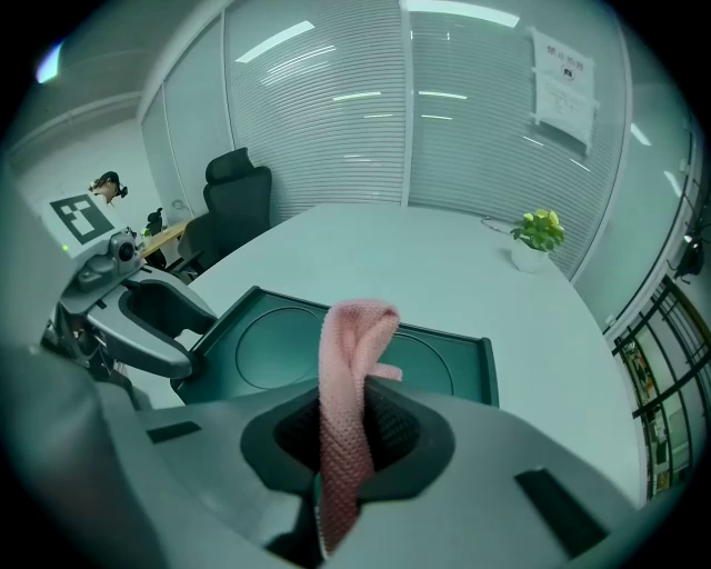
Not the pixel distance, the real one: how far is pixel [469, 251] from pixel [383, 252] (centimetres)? 22.5cm
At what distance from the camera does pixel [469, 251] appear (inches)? 14.7in
